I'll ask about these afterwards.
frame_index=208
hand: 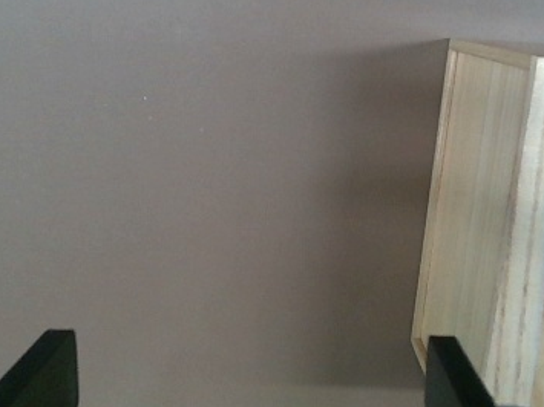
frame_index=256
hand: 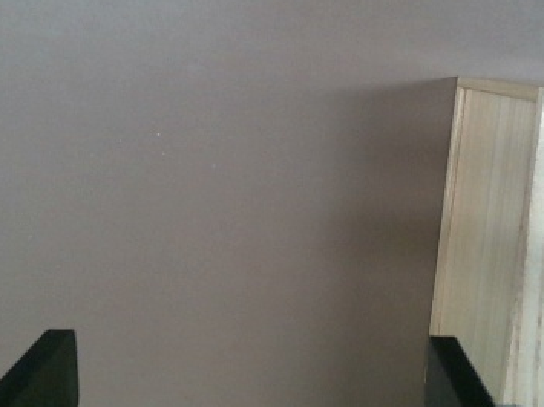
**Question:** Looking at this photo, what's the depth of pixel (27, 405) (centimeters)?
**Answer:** 13.1 cm

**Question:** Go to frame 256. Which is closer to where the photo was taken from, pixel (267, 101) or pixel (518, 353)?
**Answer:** pixel (518, 353)

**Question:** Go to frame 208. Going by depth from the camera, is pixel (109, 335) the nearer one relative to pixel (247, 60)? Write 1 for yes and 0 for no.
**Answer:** 0

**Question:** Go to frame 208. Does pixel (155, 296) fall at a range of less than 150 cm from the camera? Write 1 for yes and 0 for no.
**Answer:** 1

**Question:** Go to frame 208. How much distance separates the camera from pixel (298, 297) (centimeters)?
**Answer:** 68.4 cm

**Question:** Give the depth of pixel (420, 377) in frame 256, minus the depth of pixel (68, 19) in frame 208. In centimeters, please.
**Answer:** 10.1 cm

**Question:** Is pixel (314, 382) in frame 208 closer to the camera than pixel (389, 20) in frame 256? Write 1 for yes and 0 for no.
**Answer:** 0

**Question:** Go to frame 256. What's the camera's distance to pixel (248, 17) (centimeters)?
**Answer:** 59.6 cm

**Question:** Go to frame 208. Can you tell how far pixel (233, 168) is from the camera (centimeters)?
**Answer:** 63.6 cm

